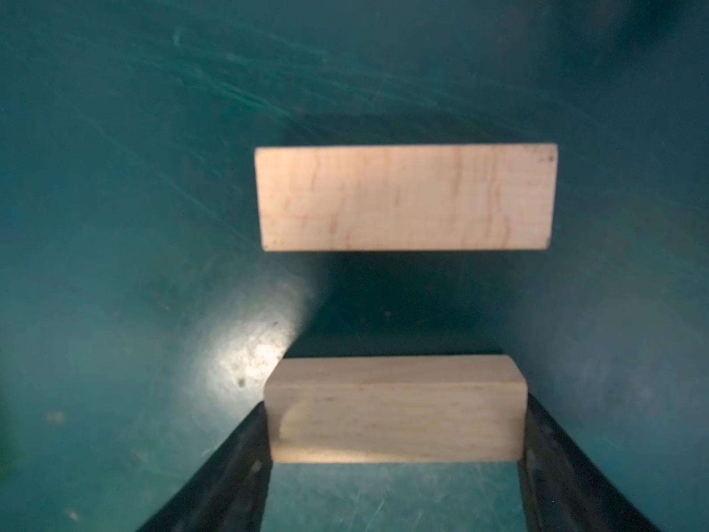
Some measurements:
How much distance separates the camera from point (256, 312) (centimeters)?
10.2cm

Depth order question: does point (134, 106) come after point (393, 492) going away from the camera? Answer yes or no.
no

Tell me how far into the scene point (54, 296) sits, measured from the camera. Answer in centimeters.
10.9cm

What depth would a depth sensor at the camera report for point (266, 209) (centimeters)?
7.8cm

